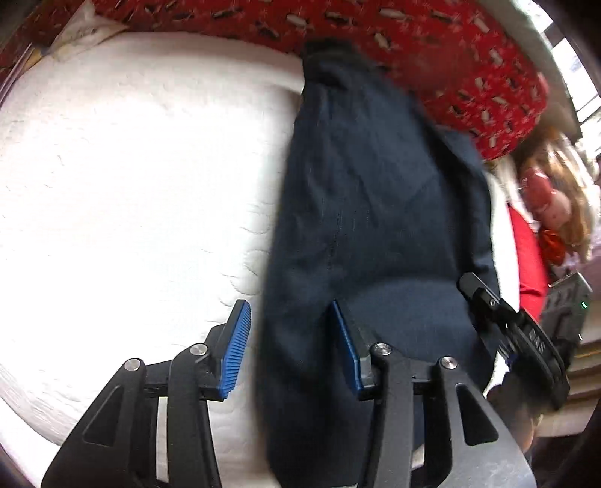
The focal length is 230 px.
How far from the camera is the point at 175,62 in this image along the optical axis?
0.683ft

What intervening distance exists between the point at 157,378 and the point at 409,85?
0.540 m

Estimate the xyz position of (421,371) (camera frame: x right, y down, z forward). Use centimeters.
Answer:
(4.7, 4.5, 6.4)

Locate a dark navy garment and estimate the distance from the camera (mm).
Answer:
(368,210), 143 mm

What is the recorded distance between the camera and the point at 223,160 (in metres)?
0.185

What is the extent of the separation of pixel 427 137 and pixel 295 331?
0.695 feet

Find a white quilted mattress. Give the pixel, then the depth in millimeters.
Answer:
(131,169), 158 millimeters

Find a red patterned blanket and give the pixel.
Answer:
[413,49]

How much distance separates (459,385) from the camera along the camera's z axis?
50mm

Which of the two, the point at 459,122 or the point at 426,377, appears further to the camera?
the point at 459,122

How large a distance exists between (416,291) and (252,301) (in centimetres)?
11.9

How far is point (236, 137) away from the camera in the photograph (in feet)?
0.642

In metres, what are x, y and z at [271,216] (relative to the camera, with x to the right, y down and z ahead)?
(-0.015, -0.023, 0.184)

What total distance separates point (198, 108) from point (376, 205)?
0.643ft

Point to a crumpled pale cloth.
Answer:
[78, 33]

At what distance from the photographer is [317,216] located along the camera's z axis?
5.32 inches

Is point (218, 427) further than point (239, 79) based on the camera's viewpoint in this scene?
No

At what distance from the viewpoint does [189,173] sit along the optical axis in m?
0.173

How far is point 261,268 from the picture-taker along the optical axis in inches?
6.75

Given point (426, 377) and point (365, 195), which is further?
point (365, 195)

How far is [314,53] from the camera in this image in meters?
0.189
